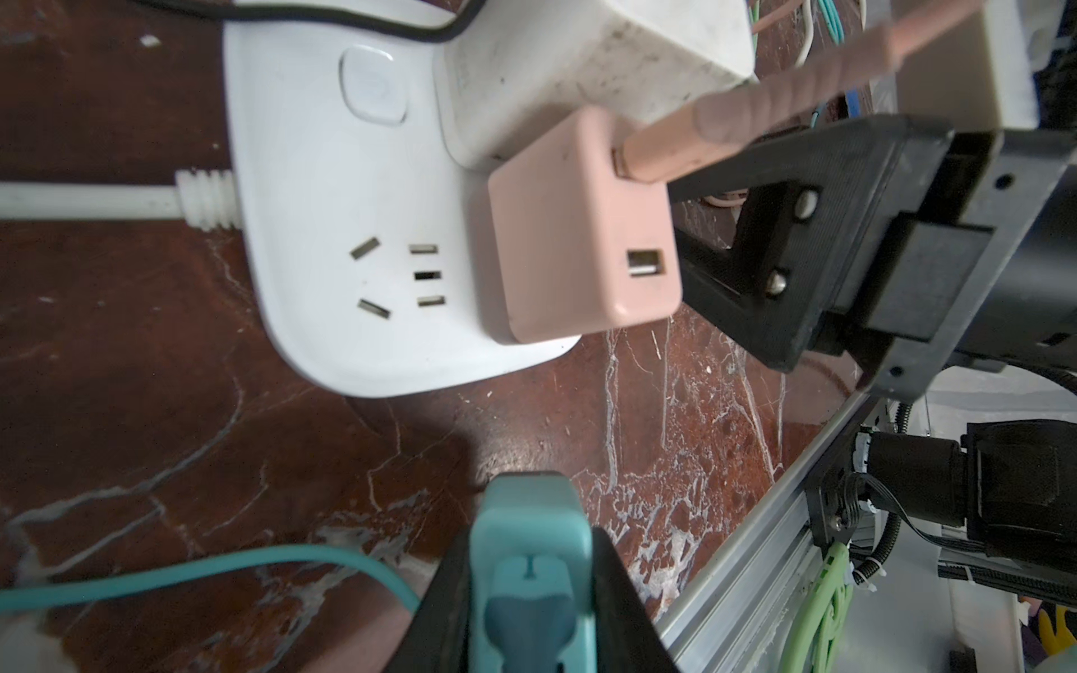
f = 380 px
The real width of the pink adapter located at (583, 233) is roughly 4.0 centimeters.
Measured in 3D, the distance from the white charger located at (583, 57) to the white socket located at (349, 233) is 6.1 centimeters.
